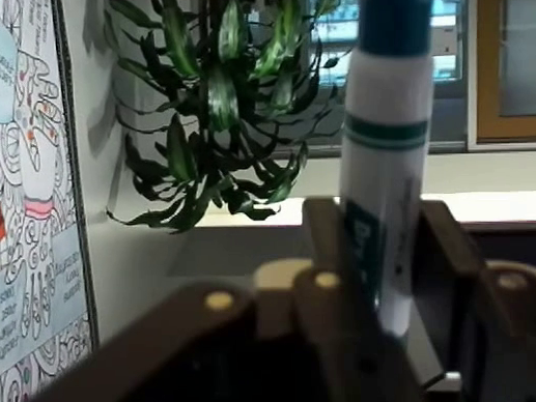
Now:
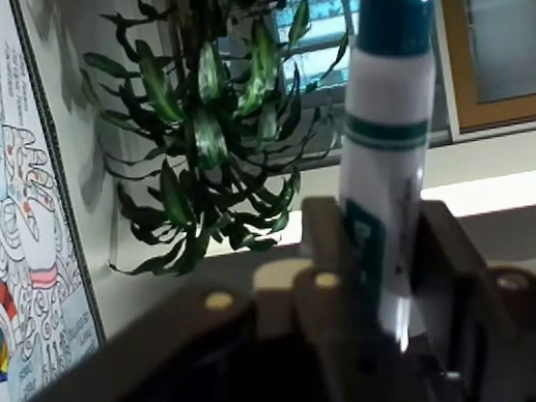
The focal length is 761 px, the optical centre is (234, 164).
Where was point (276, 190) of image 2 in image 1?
[282, 162]
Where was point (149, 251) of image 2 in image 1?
[148, 205]
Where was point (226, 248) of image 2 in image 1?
[224, 212]
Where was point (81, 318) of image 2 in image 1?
[70, 257]
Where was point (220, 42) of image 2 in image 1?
[246, 6]
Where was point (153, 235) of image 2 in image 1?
[154, 191]
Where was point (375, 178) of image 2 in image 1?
moved
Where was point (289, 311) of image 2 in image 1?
on the gripper
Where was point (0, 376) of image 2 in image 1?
out of view
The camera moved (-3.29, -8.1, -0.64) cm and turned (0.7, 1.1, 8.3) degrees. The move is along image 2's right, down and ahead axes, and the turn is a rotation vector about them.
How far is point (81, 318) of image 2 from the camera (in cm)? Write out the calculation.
Same point in image 1: (70, 257)
Lens distortion: small
Without the rotation = (70, 257) rotated by (-0.7, -1.1, -8.3) degrees = (70, 291)
Parallax in y = 291 - 318 = -27 px
Pixels from centre = 291 - 164 = 127 px
Depth = (focal length * move down - pixels from centre * move ahead) / parallax = (761 * (-8.1) - 127 * (-0.64)) / (-27) = (-6164.1 - (-81.28)) / (-27) = -6082.82 / (-27) = 225.3 cm
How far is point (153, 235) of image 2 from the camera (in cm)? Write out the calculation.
Same point in image 1: (154, 191)
Lens distortion: small
Without the rotation = (154, 191) rotated by (-0.7, -1.1, -8.3) degrees = (145, 213)
Parallax in y = 213 - 235 = -22 px
Pixels from centre = 213 - 164 = 49 px
Depth = (focal length * move down - pixels from centre * move ahead) / parallax = (761 * (-8.1) - 49 * (-0.64)) / (-22) = (-6164.1 - (-31.36)) / (-22) = -6132.74 / (-22) = 278.8 cm
